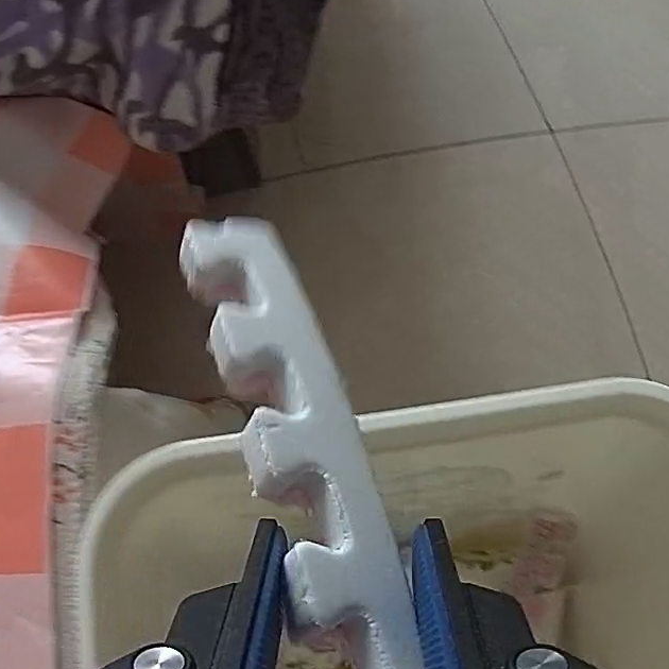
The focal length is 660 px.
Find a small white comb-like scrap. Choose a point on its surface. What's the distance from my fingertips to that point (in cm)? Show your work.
Where the fingertips would meet: pixel (357, 562), depth ≈ 12.9 cm
Small white comb-like scrap: pixel (301, 447), depth ≈ 11.8 cm
Ahead = object depth − fingertip depth = 11.8 − 12.9 = -1.1 cm
Right of the fingertips ≈ -1.0 cm
Down from the fingertips ≈ -2.5 cm
Total distance = √(ahead² + right² + down²) = √((-1.1)² + (-1.0)² + (-2.5)²) = 2.9 cm
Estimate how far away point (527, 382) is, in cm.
49.0
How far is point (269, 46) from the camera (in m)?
0.396
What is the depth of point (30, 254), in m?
0.287
